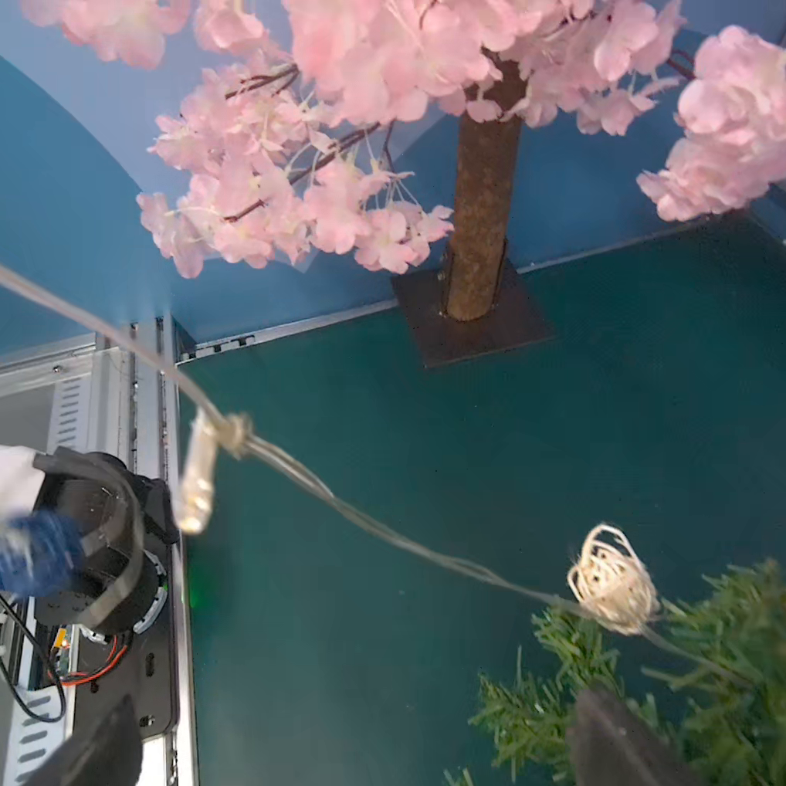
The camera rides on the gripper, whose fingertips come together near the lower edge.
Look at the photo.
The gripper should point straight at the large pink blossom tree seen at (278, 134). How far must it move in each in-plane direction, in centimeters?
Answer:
4.7 cm left and 10.1 cm up
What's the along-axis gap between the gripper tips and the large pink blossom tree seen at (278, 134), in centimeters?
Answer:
33.6 cm
